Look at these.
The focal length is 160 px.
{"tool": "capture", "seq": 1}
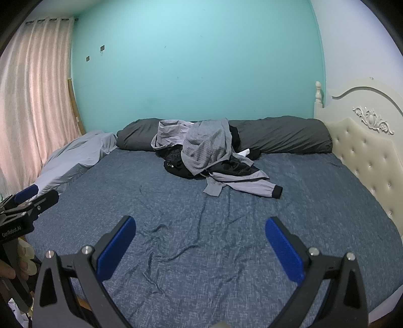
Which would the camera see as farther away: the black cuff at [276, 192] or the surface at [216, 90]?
surface at [216, 90]
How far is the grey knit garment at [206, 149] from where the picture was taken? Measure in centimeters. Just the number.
74.5
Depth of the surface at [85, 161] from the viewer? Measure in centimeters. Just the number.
96.6
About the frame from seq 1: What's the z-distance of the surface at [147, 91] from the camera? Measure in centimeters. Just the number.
111.6
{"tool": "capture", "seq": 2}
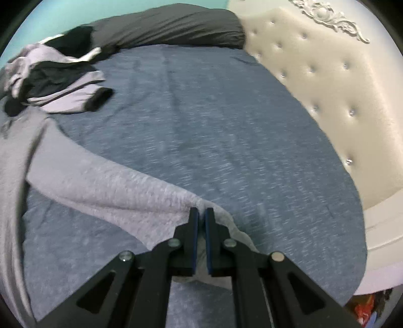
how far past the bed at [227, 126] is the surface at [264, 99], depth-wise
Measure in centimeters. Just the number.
6.5
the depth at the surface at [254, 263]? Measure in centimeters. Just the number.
6.2
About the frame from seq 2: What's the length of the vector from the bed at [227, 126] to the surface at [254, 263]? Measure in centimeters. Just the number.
29.1
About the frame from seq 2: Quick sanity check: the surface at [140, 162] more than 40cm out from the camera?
no
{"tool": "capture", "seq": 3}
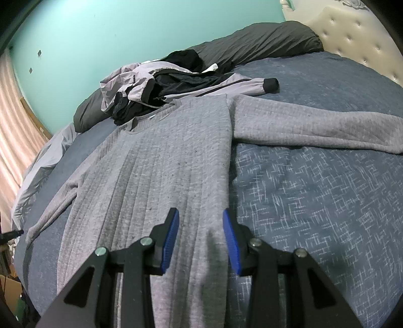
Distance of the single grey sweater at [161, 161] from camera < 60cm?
yes
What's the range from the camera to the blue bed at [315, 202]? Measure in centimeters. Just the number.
13.9
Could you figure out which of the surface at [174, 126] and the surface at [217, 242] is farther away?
surface at [174, 126]
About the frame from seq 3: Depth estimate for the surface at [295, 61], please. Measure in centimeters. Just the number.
46.5
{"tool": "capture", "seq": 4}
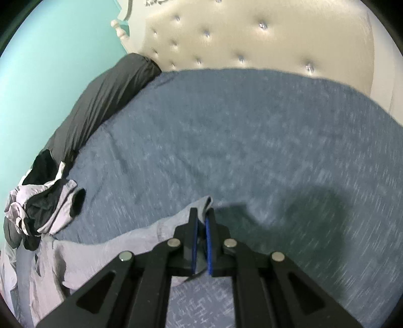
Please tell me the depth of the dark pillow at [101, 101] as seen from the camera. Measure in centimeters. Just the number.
56.2
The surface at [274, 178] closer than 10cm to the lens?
no
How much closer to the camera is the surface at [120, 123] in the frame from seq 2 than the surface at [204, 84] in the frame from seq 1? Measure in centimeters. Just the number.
77.0
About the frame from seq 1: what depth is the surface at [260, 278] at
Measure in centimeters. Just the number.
35.1
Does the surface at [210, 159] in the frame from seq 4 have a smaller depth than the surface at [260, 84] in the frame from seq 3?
yes
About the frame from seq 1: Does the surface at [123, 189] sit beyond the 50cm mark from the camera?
yes
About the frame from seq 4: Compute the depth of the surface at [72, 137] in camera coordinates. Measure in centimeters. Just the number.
55.7
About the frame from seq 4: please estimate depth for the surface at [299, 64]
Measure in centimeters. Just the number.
21.4
